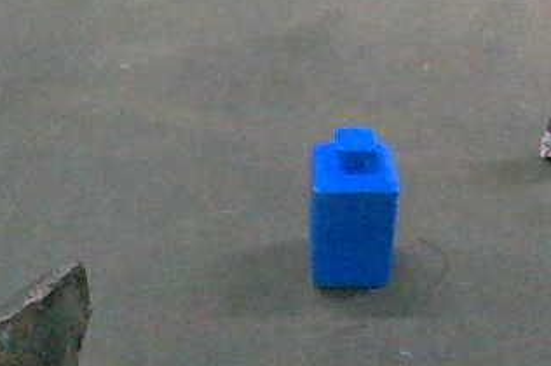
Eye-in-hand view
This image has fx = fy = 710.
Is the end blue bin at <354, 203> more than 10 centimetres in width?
no
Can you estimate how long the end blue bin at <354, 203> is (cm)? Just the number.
9
